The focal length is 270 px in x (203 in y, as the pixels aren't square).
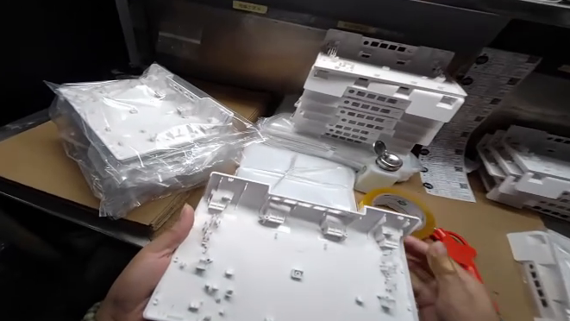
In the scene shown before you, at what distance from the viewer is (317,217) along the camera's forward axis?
0.31 metres

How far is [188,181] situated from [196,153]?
8.3 centimetres

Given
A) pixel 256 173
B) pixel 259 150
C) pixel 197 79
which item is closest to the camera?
pixel 256 173

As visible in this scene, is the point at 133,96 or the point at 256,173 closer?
the point at 133,96

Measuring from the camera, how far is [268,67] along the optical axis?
72.5 centimetres

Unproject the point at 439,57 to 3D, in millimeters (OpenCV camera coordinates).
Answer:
(269, -240, 475)

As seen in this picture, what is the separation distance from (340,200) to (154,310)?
1.117 feet

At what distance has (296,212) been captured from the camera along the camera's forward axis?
305 millimetres

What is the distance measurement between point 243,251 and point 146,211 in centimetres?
18.7

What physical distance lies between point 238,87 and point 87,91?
422mm

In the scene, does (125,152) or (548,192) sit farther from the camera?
(548,192)

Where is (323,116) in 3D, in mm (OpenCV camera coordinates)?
(68, -106, 487)

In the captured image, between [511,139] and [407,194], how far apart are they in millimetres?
312

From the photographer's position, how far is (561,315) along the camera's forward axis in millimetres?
402

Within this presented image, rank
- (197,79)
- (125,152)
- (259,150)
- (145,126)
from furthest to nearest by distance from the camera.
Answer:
(197,79)
(259,150)
(145,126)
(125,152)

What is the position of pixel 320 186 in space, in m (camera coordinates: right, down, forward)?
(0.060, 0.060, 0.501)

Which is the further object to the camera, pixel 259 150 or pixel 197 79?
pixel 197 79

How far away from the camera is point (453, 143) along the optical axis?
63.3 centimetres

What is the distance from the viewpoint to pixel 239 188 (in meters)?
0.28

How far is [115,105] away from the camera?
1.170ft

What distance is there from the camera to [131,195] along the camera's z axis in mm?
339

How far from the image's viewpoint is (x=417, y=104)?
411 mm

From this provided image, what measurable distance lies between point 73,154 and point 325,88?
379mm
